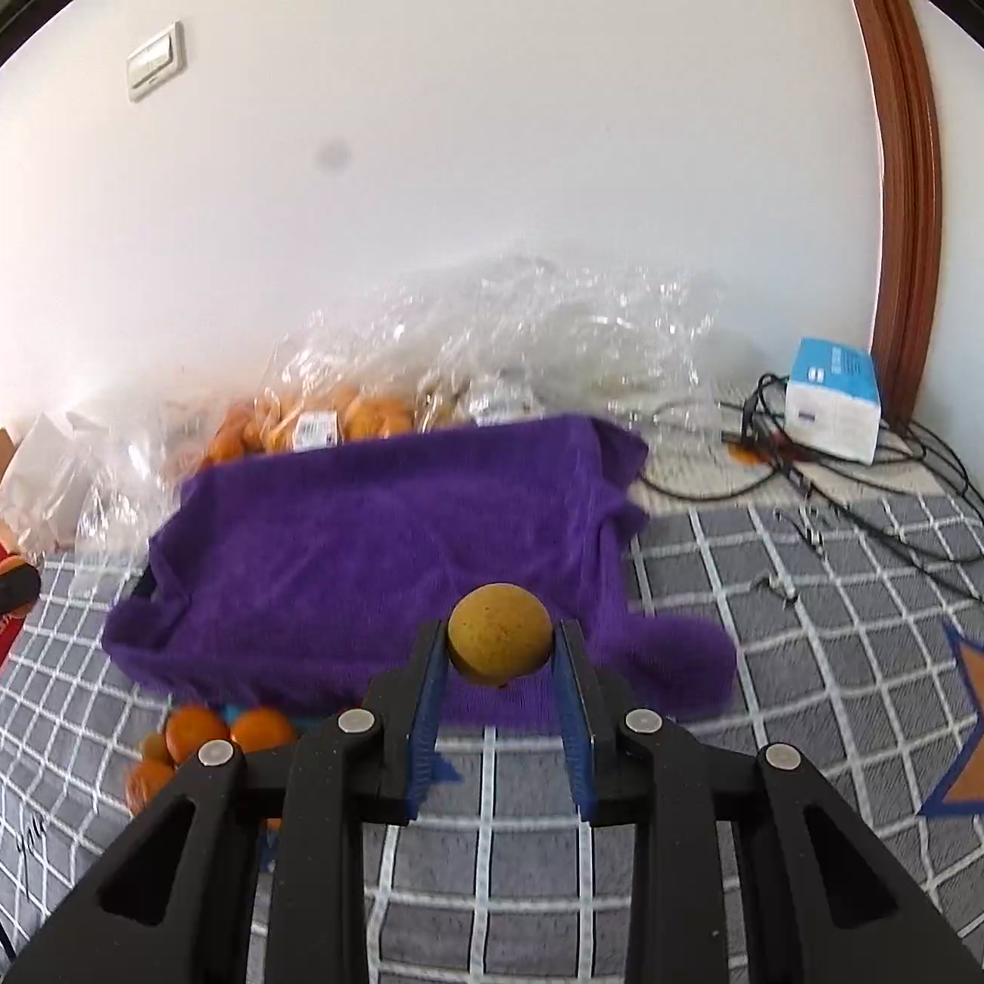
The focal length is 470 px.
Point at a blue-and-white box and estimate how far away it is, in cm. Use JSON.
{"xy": [835, 398], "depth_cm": 29.5}
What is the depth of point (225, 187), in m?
0.349
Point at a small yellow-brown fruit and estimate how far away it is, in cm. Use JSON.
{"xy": [499, 633], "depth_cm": 10.9}
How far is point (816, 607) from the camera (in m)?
0.216
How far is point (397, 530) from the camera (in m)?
0.316
